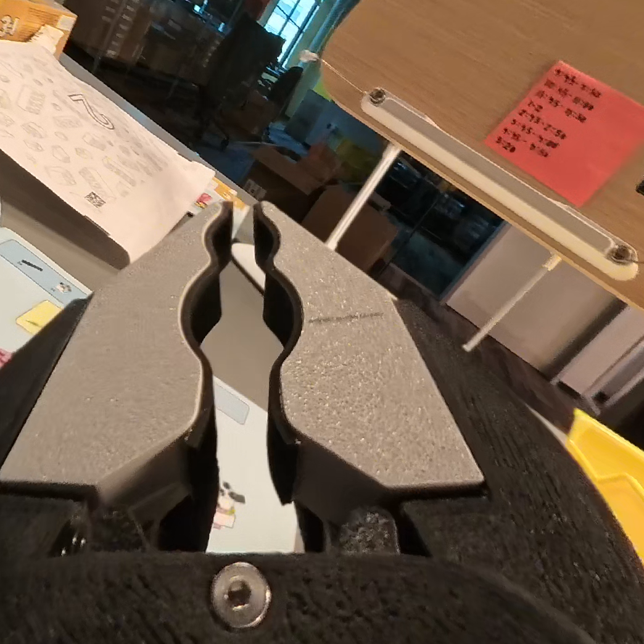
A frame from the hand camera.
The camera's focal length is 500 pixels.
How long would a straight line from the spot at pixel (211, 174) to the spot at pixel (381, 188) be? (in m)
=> Approximately 4.043 m.
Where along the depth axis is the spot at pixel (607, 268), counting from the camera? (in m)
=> Approximately 0.342 m.
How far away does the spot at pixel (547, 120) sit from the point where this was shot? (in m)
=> Approximately 0.362 m.
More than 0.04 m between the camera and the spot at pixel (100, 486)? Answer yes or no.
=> Yes.
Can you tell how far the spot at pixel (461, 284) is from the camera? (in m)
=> Approximately 4.030 m.
